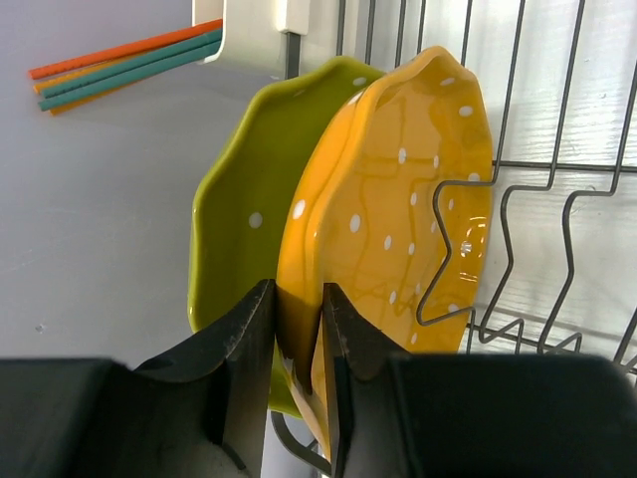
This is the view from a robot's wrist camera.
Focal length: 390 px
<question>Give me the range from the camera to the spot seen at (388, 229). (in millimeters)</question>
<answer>199 mm.</answer>
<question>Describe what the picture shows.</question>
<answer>A black gripper closes on the edge of polka-dot plates standing in a wire dish rack, with some coloured sticks lying off to one side.</answer>
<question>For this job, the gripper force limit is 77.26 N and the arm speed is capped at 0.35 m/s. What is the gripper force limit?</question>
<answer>77.26 N</answer>
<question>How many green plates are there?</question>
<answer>one</answer>
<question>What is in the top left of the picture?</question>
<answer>orange and teal sticks</answer>
